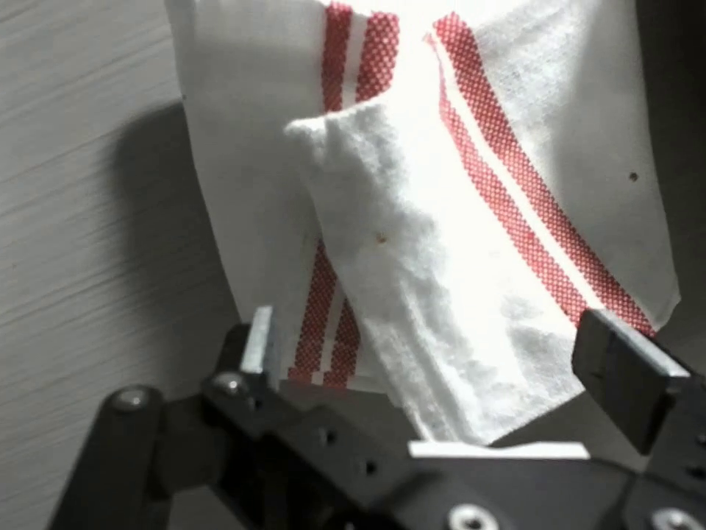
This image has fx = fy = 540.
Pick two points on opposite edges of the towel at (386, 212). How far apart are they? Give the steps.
True size: about 17.0 cm
Edges: (216, 239), (654, 171)
Apparent size = sqrt((654 - 216)^2 + (239 - 171)^2) = 443 px
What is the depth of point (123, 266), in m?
0.233
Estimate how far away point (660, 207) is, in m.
0.205
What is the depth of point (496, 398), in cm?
18.0
